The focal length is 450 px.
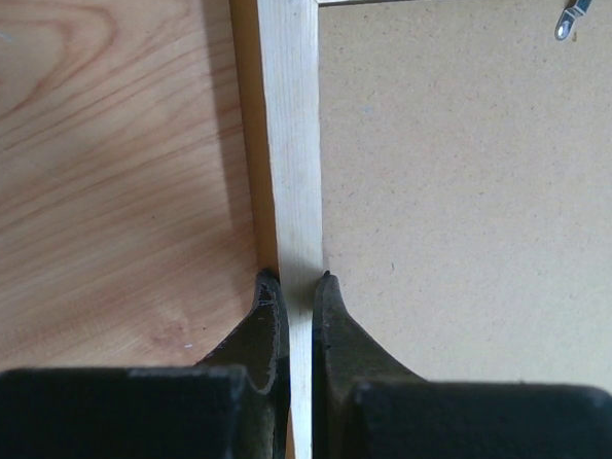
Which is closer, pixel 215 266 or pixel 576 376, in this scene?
pixel 215 266

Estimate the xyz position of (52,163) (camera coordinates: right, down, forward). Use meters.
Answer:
(-0.064, -0.017, 0.112)

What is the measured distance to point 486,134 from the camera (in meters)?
0.167

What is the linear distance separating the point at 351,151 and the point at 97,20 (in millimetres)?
79

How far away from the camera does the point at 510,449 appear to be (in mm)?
31

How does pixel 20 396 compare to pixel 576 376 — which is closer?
pixel 20 396

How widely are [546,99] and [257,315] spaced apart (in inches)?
5.73

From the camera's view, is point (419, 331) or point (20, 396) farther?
point (419, 331)

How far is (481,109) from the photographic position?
0.161 m

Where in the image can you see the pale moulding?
(290, 133)

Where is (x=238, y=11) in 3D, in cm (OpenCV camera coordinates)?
(-1.7, -5.5, 11.3)

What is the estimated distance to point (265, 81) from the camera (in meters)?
0.115

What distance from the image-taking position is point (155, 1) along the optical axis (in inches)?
4.17

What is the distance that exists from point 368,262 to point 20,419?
0.145m

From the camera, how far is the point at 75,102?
10.8 cm

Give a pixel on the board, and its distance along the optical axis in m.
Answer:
[523,184], 0.190 m

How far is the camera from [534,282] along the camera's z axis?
22.9 centimetres

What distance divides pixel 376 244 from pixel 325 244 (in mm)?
23

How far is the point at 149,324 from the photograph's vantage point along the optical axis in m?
0.145

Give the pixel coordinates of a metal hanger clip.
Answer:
[571, 15]
